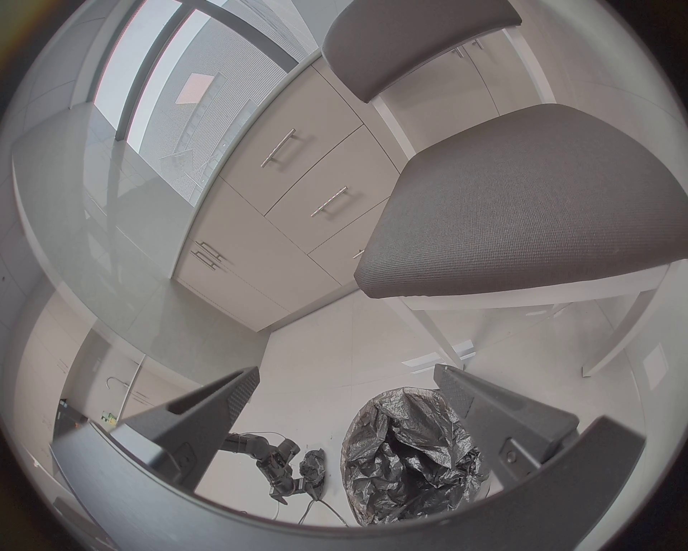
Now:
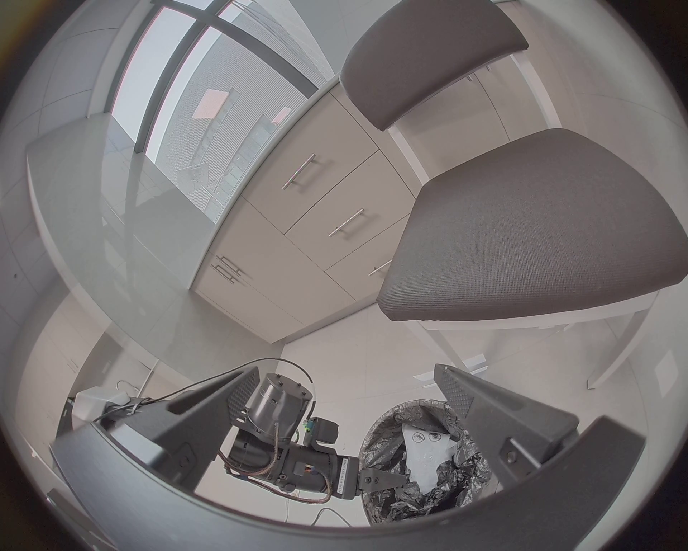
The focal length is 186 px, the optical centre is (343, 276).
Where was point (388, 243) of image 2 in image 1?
[373, 224]
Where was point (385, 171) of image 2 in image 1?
[369, 147]
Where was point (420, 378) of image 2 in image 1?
[407, 364]
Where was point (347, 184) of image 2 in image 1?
[330, 161]
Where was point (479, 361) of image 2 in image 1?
[467, 347]
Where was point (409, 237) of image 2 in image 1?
[391, 207]
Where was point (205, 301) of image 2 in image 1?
[187, 290]
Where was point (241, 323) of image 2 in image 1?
[225, 312]
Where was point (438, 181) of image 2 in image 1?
[424, 154]
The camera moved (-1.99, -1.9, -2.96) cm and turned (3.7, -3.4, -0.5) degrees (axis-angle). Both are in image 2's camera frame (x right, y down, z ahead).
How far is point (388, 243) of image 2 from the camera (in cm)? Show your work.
Same point in image 1: (373, 224)
Lens distortion: small
With the camera's turn undone = (373, 224) rotated by (-3.7, 3.4, 0.5) degrees = (384, 237)
Disparity in y = 237 - 243 = -6 px, too small to triangulate
Estimated depth ≈ 66.1 cm
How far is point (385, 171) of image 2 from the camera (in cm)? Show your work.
Same point in image 1: (369, 147)
Lens distortion: too large to triangulate
Estimated depth ≈ 50.2 cm
